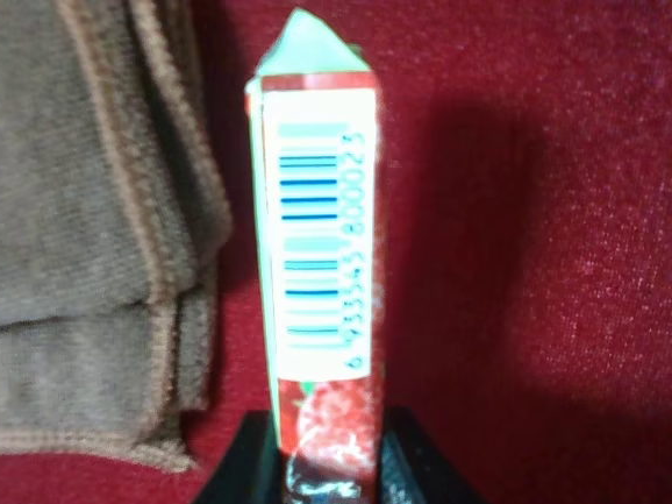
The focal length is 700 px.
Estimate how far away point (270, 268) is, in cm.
8.7
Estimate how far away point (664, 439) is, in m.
0.146
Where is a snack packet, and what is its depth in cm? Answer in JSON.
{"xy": [312, 96], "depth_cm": 7.9}
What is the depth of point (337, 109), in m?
0.079
